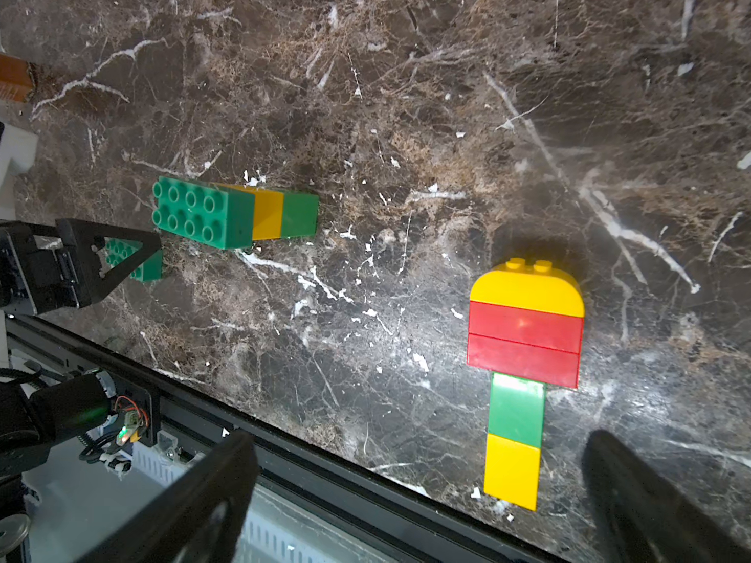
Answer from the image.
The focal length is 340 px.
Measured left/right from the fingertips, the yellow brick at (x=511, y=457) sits 0.055 metres to the right.
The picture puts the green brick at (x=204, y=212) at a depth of 0.202 metres.
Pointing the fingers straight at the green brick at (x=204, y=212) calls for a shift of 0.128 metres to the left and 0.018 metres up.
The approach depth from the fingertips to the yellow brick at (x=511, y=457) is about 0.074 metres.
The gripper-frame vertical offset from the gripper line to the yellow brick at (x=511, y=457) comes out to 0.110 metres down.
